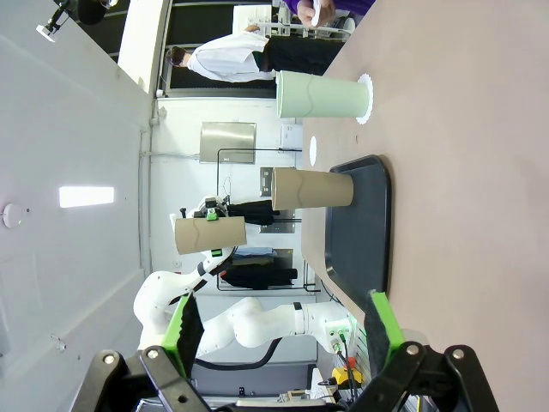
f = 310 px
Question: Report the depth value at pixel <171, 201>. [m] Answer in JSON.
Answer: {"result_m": 4.12}

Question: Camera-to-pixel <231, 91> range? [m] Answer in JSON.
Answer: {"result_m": 4.16}

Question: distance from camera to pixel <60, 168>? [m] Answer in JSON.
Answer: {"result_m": 2.00}

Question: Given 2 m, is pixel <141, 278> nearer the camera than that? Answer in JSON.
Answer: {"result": false}

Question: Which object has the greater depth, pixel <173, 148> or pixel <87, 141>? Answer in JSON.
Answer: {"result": "pixel <173, 148>"}

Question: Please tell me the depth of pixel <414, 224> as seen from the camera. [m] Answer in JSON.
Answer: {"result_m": 0.37}

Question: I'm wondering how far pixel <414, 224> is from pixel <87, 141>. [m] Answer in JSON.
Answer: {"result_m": 2.85}

